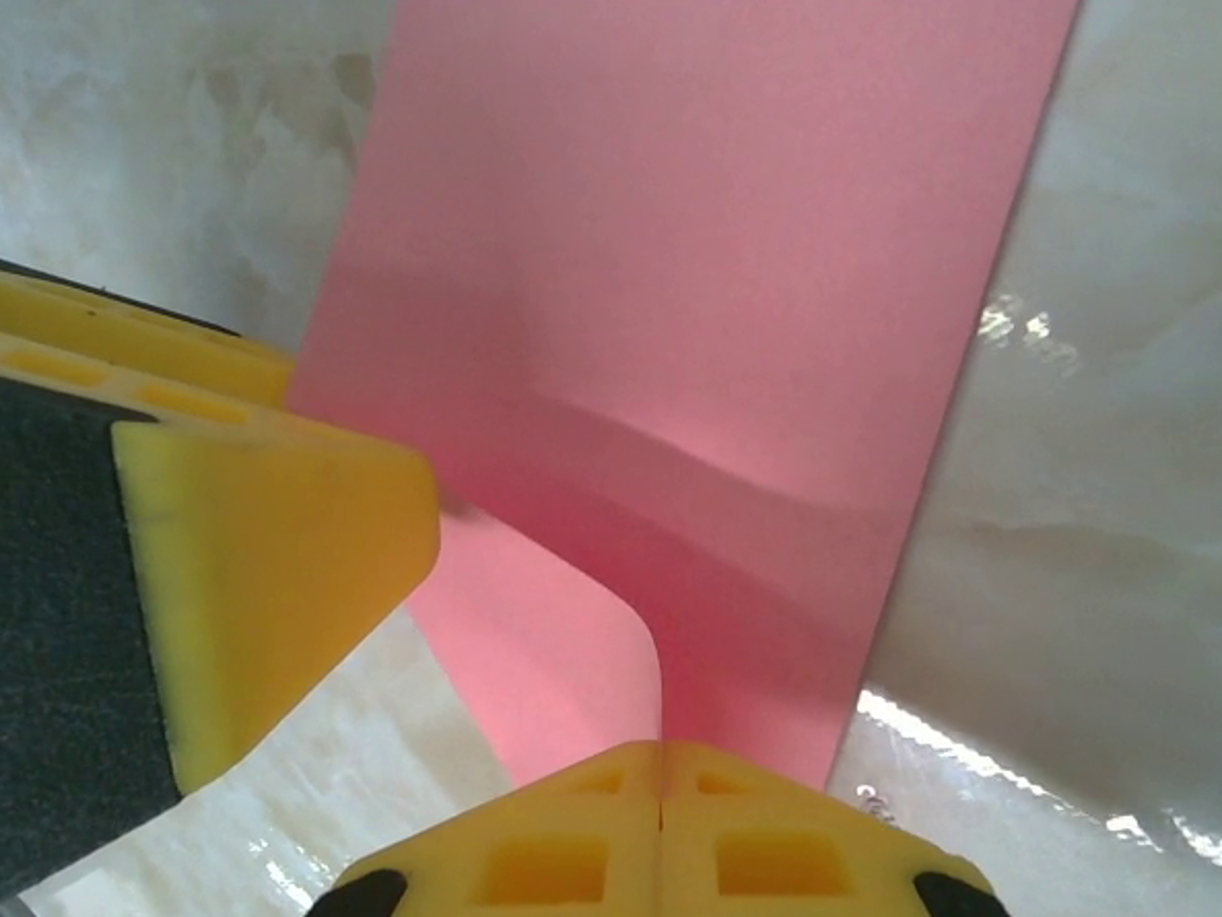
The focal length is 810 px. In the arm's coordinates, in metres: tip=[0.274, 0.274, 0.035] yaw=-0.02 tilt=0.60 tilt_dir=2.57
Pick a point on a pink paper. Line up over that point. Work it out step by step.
Pink paper: pixel (662, 262)
Spot straight below the gripper: (749, 706)
Gap right in the picture ≈ -0.012 m
Gap up in the picture ≈ 0.061 m
Picture right, in the arm's axes = (cos(yaw), sin(yaw)) = (cos(-0.02), sin(-0.02)) = (1.000, -0.020)
Picture up, in the arm's axes = (-sin(yaw), cos(yaw)) = (0.020, 1.000)
Move = gap right × picture right + gap up × picture up = -0.012 × (1.000, -0.020) + 0.061 × (0.020, 1.000) = (-0.011, 0.061) m
Goal = tip + move = (0.274, 0.274) + (-0.011, 0.061) = (0.263, 0.335) m
Length of the move = √((-0.011)² + 0.061²) = 0.062 m
Lined up already (within 0.02 m)? 0.062 ≥ 0.02, so no
